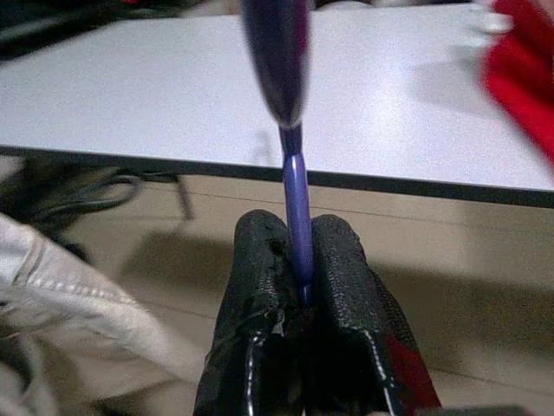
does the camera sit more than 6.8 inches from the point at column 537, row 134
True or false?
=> true
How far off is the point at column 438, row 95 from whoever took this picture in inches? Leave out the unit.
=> 15.0
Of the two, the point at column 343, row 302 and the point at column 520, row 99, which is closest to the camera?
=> point at column 343, row 302
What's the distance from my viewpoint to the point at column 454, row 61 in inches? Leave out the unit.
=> 17.8
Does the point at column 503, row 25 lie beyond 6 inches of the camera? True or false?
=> true
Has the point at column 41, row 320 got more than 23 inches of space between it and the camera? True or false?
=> false
